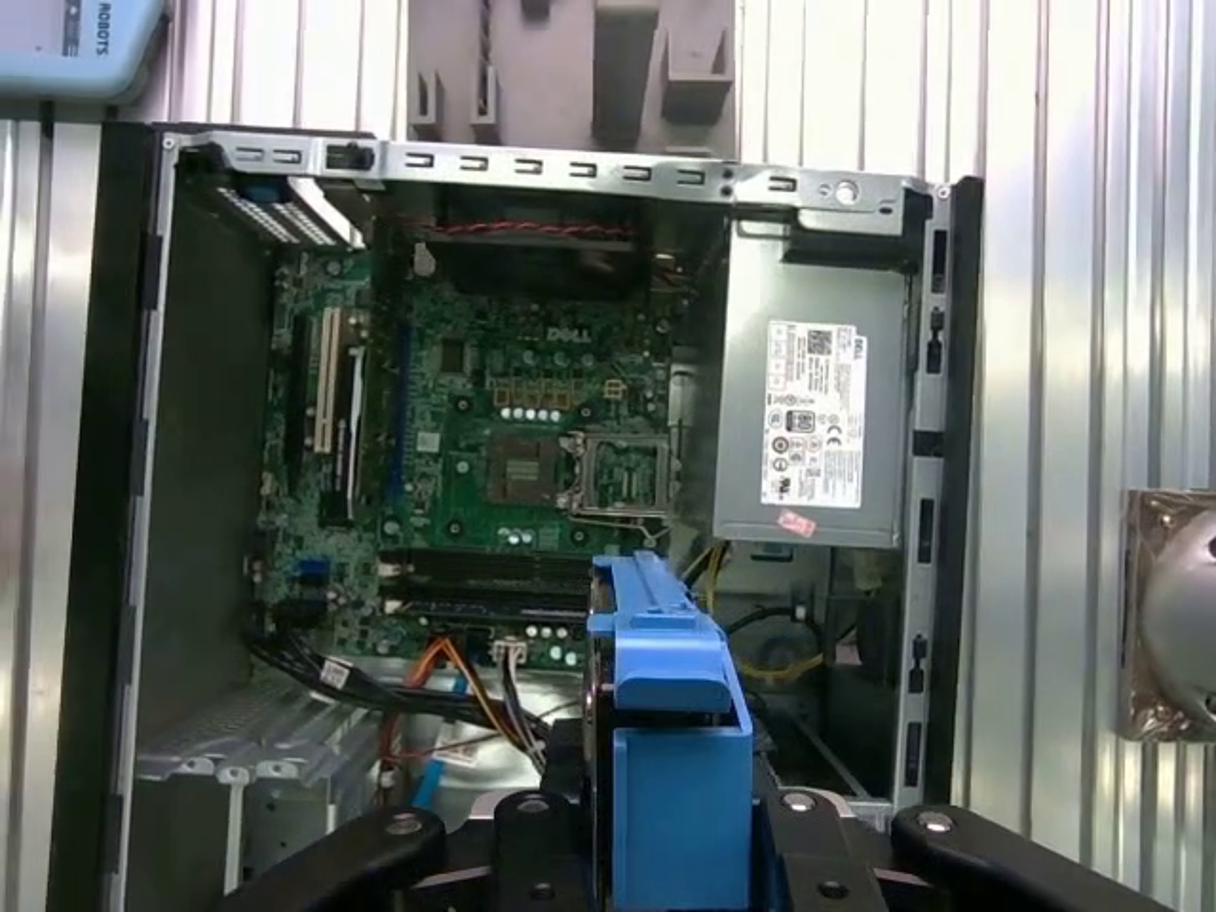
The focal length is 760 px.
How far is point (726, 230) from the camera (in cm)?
33.0
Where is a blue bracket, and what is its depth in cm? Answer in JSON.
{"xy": [681, 778], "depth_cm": 11.3}
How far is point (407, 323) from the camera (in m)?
0.452
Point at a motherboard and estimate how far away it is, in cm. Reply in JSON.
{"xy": [466, 445], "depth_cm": 45.7}
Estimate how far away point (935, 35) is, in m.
0.488
